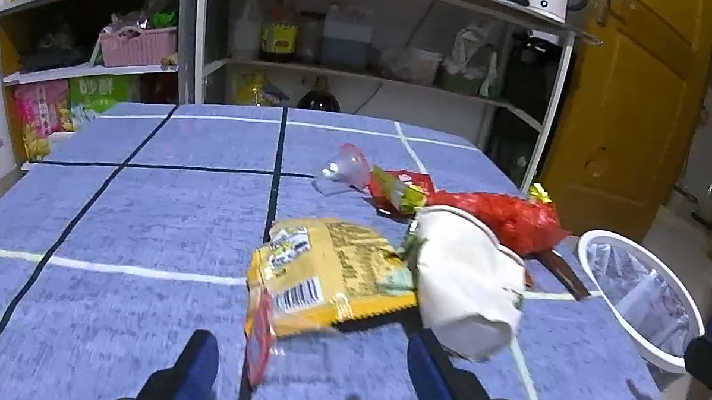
Query: I'd like to know the width of the yellow snack wrapper at column 324, row 272.
Result: 9.0 centimetres
Query: Quick one: the yellow snack wrapper at column 324, row 272 or the red plastic bag at column 525, row 227, which is farther out from the camera?
Result: The red plastic bag
